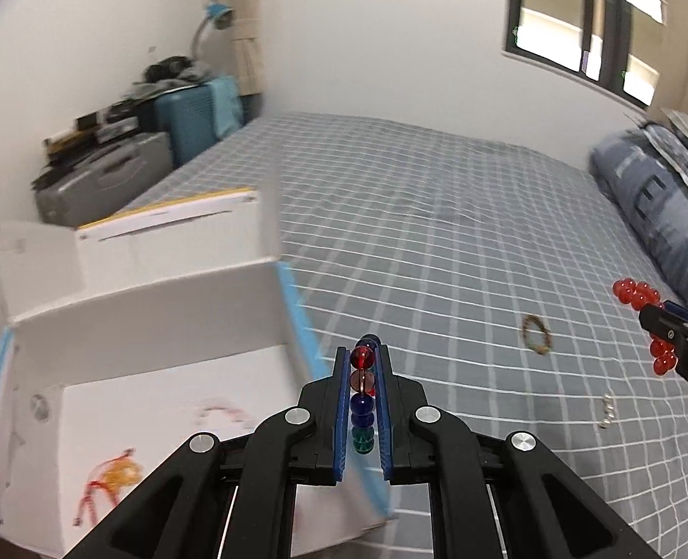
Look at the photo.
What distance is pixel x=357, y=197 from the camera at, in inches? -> The depth is 27.3 in.
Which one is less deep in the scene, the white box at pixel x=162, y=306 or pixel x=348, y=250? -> The white box at pixel x=162, y=306, it seems.
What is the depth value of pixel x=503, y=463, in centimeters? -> It's about 5.9 cm away.
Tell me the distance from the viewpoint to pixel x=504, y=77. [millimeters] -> That's 858 mm.
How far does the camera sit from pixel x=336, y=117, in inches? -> The depth is 43.7 in.
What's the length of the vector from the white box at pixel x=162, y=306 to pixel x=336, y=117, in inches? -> They're about 43.0 in apart.
